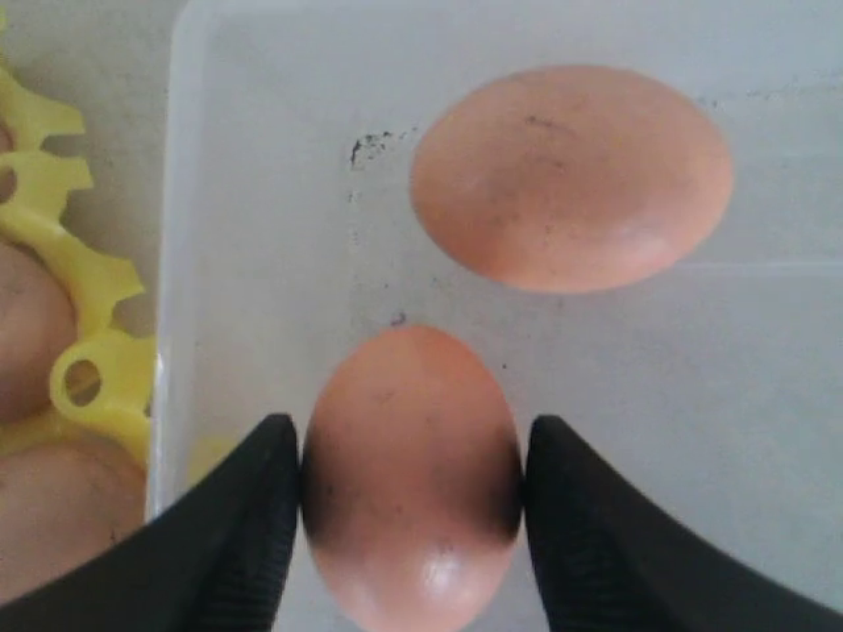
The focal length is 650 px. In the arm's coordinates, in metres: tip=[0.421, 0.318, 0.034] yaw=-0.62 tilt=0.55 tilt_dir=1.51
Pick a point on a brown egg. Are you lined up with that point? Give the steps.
Brown egg: pixel (412, 474)
Spot straight below the gripper: (416, 461)
Offset right in the picture ≈ 0.004 m
Offset up in the picture ≈ 0.001 m
Picture right, in the arm's axes = (cos(yaw), sin(yaw)) = (cos(-0.62), sin(-0.62)) = (0.814, -0.581)
Picture up, in the arm's axes = (-sin(yaw), cos(yaw)) = (0.581, 0.814)
Move = offset right × picture right + offset up × picture up = 0.004 × (0.814, -0.581) + 0.001 × (0.581, 0.814) = (0.004, -0.002) m
Target = tip + move = (0.421, 0.318) + (0.004, -0.002) = (0.425, 0.316) m
Distance to move = √(0.004² + (-0.002)²) = 0.004 m
Lined up (within 0.02 m)? 0.004 < 0.02, so yes
